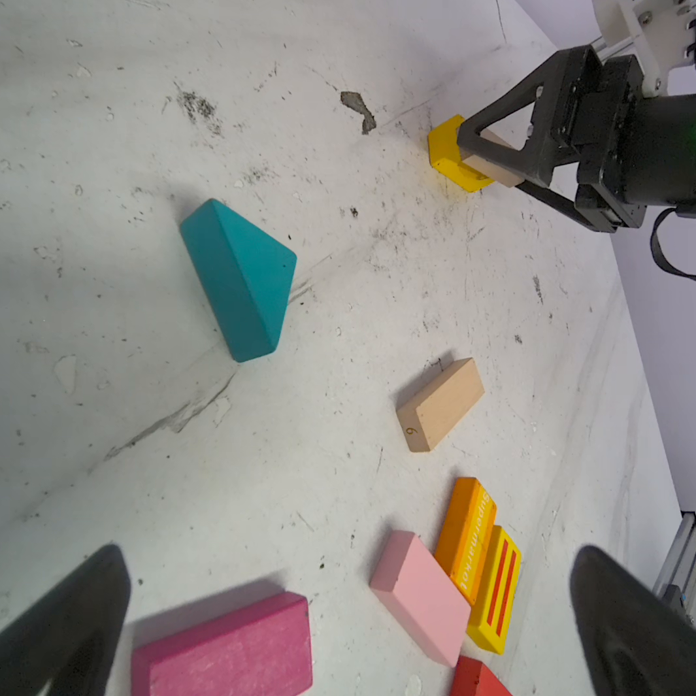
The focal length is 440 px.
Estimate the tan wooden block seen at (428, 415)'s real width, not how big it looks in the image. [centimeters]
Maybe 3.0 cm.

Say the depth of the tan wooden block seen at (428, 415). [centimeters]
The tan wooden block seen at (428, 415) sits about 25.1 cm away.

